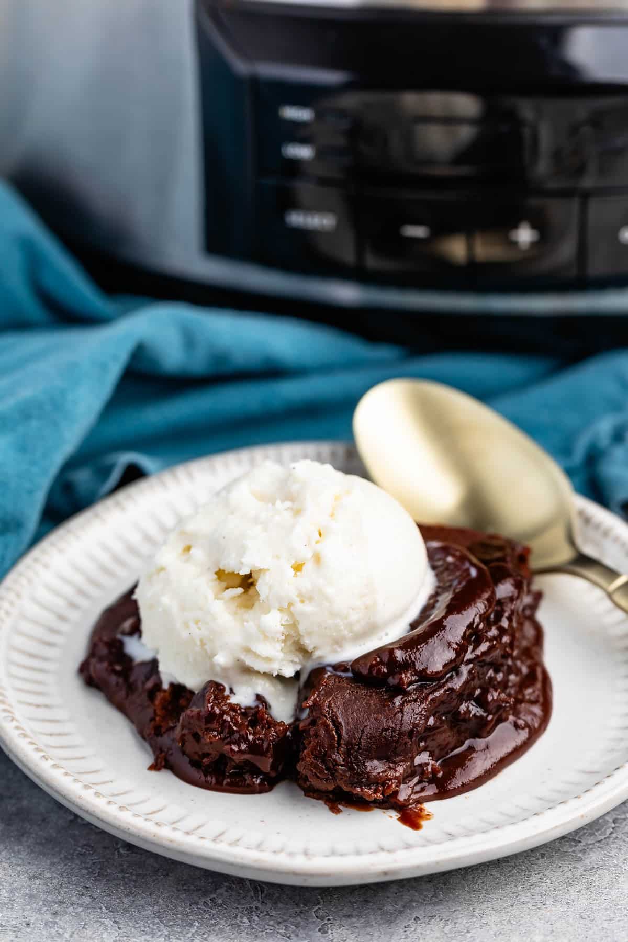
Question: What's the depth to the point at (55, 370)?
Answer: 46.9 centimeters

Question: how far away is the vanilla ice cream scoop located at (282, 582) from the camera in this shot
Answer: 37.5 centimeters

Question: Is the plus sign button located at (526, 238) farther from the camera than the chocolate lava cake located at (366, 700)? (Y/N)
Answer: Y

Question: Camera distance of the point at (260, 387)?
Answer: 51.1 centimeters

Question: 30 centimeters: is the point at (110, 152) farther than that from the camera? (Y/N)
Answer: Y

Question: How much distance separates the camera from the point at (620, 143)?
Answer: 47.9 centimeters

